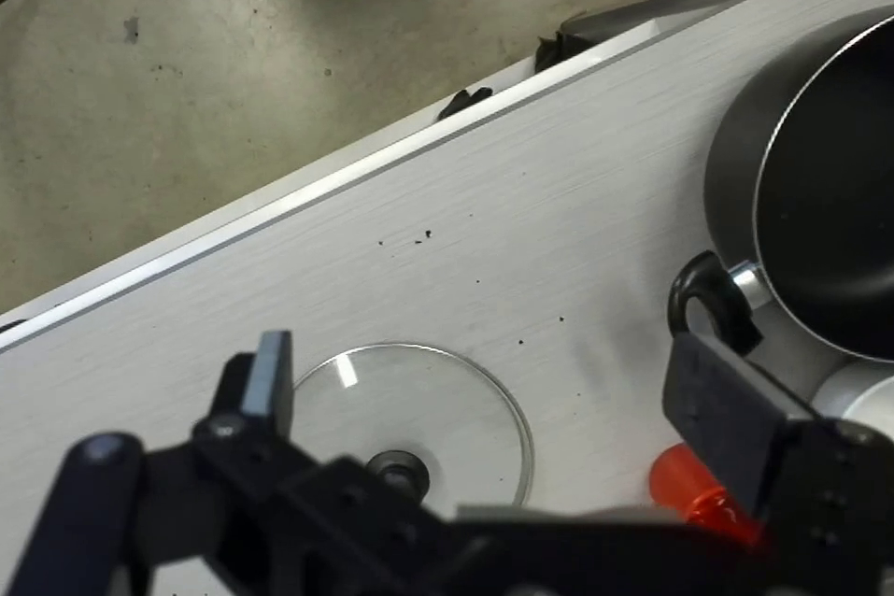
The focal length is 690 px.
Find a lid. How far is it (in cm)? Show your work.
Location: (424, 421)
Edges: (311, 371), (530, 471)
Size in pixels = sqrt((530 - 311)**2 + (471 - 371)**2) = 241 px
Physical size ~ 22.7 cm
Distance from the camera = focal length * physical size / size in pixels = 690 * 22.7 / 241 = 65.0 cm
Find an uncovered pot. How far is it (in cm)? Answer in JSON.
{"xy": [851, 194], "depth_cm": 55.4}
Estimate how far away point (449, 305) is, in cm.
60.6
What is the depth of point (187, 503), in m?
0.11
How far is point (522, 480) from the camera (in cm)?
64.6
